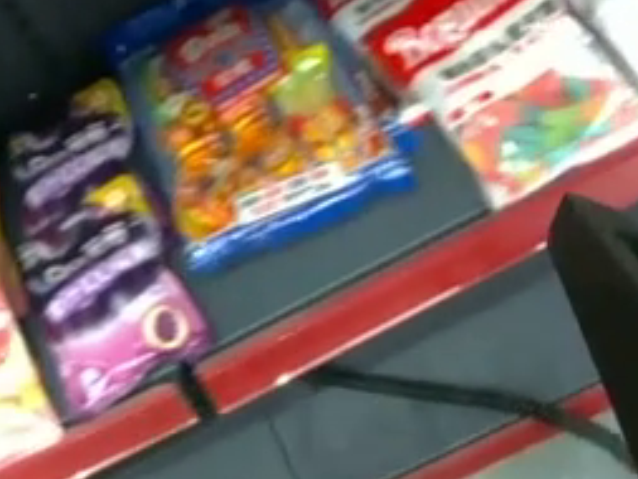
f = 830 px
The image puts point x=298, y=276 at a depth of 0.577 metres.
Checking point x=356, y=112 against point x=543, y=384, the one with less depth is point x=356, y=112.
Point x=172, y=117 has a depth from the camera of 0.616 metres.
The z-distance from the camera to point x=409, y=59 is 0.599 metres.
